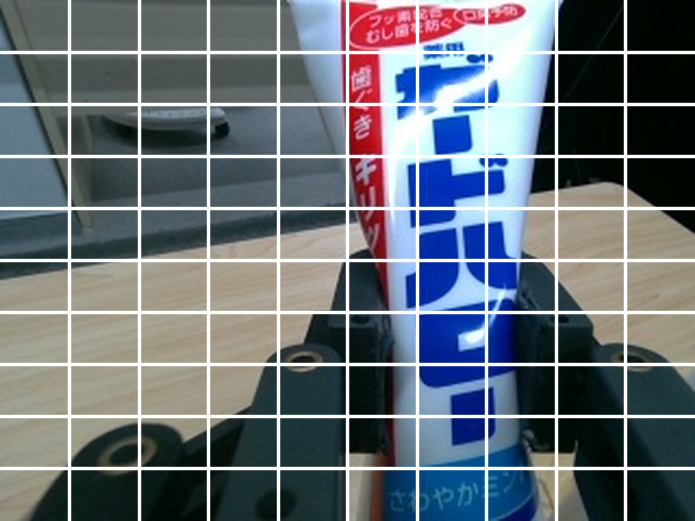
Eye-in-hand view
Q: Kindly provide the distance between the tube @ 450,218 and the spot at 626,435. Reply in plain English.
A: About 46 mm, straight-line.
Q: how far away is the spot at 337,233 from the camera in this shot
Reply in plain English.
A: About 444 mm.
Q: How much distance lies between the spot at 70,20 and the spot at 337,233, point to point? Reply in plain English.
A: Somewhere around 937 mm.
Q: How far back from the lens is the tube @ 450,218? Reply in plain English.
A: About 88 mm.
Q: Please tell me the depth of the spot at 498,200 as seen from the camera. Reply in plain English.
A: I'd estimate 87 mm.
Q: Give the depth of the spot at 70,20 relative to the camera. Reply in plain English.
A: It's about 1025 mm away.
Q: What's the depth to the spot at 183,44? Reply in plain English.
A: About 1127 mm.
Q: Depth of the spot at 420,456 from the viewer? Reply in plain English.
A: 84 mm from the camera.
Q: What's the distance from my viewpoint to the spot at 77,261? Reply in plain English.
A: About 1194 mm from the camera.
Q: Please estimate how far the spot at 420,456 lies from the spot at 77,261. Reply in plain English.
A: My estimate is 1292 mm.
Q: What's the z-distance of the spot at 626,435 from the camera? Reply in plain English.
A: Somewhere near 56 mm.
